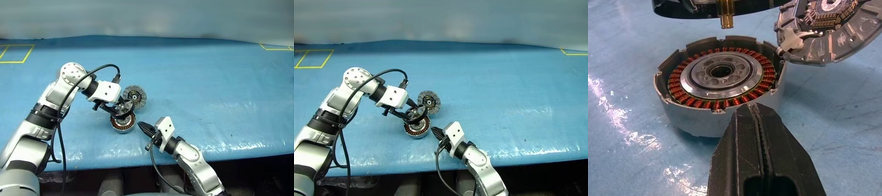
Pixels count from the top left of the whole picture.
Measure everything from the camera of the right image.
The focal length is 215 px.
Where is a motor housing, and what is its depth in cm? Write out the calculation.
Pixel: (718, 73)
Edges: (665, 109), (777, 55)
Size in the image = √((777 − 665)² + (109 − 55)²) = 124 px
Actual size ≈ 9.2 cm
Depth = focal length × actual size / size in the image = 215 × 9.2 / 124 = 16.0 cm
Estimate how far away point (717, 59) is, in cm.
17.3
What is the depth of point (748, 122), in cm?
7.9
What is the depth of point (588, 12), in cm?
43.7
